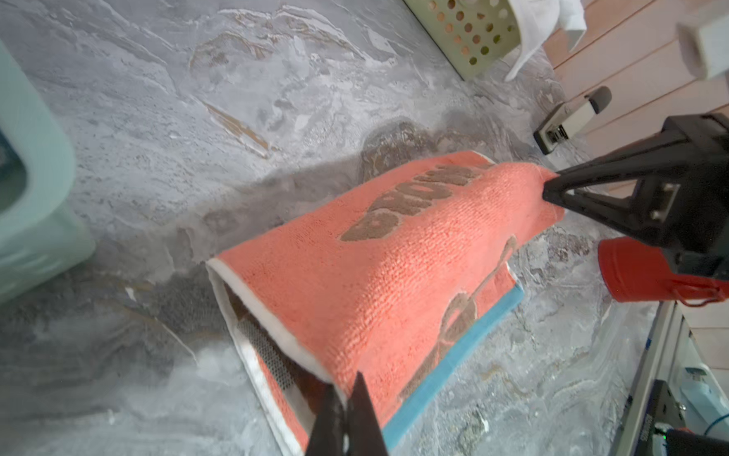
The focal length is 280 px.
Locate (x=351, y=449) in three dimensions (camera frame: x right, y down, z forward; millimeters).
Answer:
(-3, 48, 65)

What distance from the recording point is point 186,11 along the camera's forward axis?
185 mm

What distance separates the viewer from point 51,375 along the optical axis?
113 mm

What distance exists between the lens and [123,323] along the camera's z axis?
0.427ft

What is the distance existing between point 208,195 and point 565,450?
0.394 metres

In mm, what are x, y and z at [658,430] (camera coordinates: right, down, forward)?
(373, 241, 380)

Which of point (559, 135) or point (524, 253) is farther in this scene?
point (559, 135)

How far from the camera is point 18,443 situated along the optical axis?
0.104 m

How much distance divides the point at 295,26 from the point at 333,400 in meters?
0.263

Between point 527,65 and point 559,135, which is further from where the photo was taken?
point 527,65

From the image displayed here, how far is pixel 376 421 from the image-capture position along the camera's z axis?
0.072m

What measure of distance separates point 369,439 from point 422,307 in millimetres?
66

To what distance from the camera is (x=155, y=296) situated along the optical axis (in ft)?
0.459

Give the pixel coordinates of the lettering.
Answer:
[413, 198]

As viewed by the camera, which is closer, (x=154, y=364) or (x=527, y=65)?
(x=154, y=364)

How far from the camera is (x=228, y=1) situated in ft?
0.673

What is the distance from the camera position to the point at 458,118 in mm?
330

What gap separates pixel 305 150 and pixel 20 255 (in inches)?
6.17
